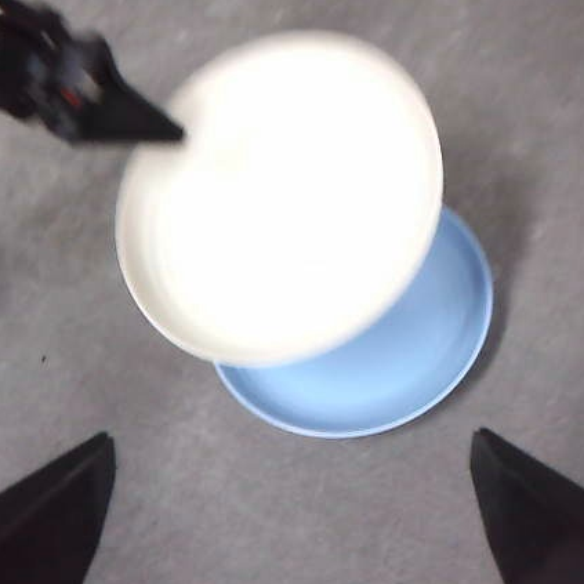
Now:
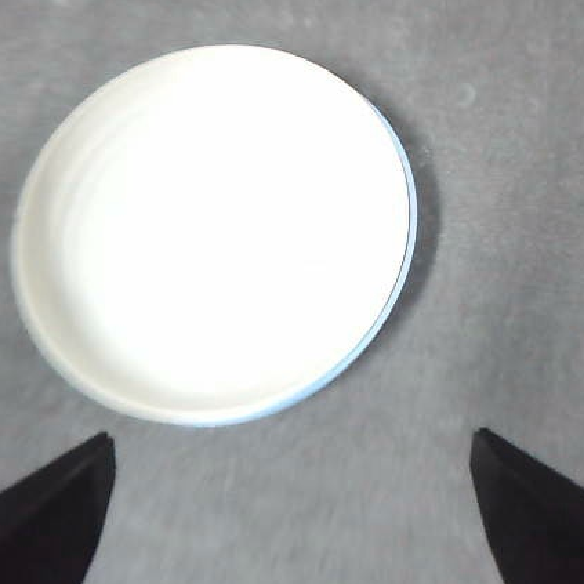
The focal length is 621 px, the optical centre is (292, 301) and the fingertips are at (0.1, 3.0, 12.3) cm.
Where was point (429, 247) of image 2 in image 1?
[496, 339]
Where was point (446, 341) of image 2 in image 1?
[500, 411]
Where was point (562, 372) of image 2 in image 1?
out of view
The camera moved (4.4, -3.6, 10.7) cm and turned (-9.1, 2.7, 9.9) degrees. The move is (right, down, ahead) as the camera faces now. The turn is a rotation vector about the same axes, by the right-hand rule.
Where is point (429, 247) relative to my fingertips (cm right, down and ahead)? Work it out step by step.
Same point in image 1: (496, 339)
Lens distortion: small
Without the rotation = (496, 339) rotated by (9.1, -2.7, -9.9) degrees = (460, 208)
Shift in y = 208 - 247 = -39 px
Pixels from centre = 208 - 301 = -93 px
Depth = (focal length × move down - pixels from centre × move ahead) / shift = (621 × (-3.6) - (-93) × 10.7) / (-39) = (-2235.6 - (-995.1)) / (-39) = -1240.5 / (-39) = 31.8 cm
Right of the camera = (x - centre x) × depth / focal length = (429 - 292) × 31.8 / 621 = 7.0 cm
Down from the camera = (y - centre y) × depth / focal length = (247 - 301) × 31.8 / 621 = -2.8 cm
Offset = (right, down, depth) - fingertips = (7.0, -2.8, 31.8) - (0.1, 3.0, 12.3) = (6.9, -5.8, 19.5) cm
If I closed now, would that point be between the fingertips? no
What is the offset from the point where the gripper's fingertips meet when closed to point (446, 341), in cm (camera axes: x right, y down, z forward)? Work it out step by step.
Same point in image 1: (500, 411)
Lens distortion: small
Without the rotation = (500, 411) rotated by (9.1, -2.7, -9.9) degrees = (473, 277)
Shift in y = 277 - 341 = -64 px
Pixels from centre = 277 - 301 = -24 px
Depth = (focal length × move down - pixels from centre × move ahead) / shift = (621 × (-3.6) - (-24) × 10.7) / (-64) = (-2235.6 - (-256.8)) / (-64) = -1978.8 / (-64) = 30.9 cm
Right of the camera = (x - centre x) × depth / focal length = (446 - 292) × 30.9 / 621 = 7.7 cm
Down from the camera = (y - centre y) × depth / focal length = (341 - 301) × 30.9 / 621 = 2.0 cm
Offset = (right, down, depth) - fingertips = (7.7, 2.0, 30.9) - (0.1, 3.0, 12.3) = (7.6, -1.0, 18.6) cm
If I closed now, would that point be between the fingertips? no
